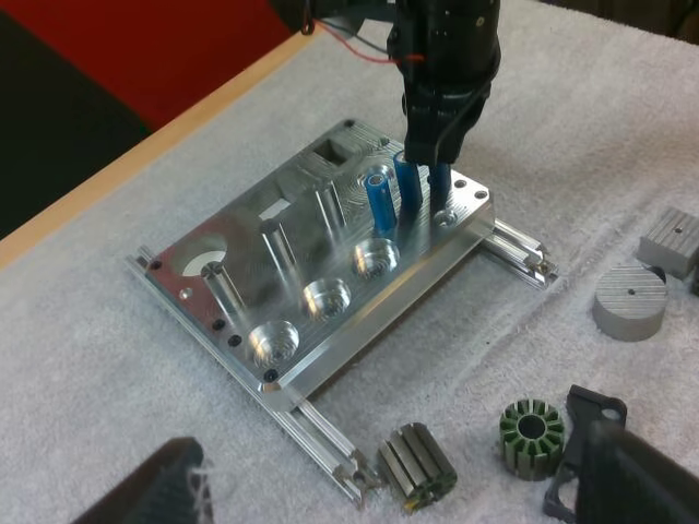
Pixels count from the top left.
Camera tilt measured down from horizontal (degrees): 48 deg
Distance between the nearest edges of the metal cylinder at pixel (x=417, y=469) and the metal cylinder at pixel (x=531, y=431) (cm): 3.2 centimeters
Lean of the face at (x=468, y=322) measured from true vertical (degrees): 90 deg
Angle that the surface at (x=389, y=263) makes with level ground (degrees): 6 deg
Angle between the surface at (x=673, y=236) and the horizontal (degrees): 1 deg
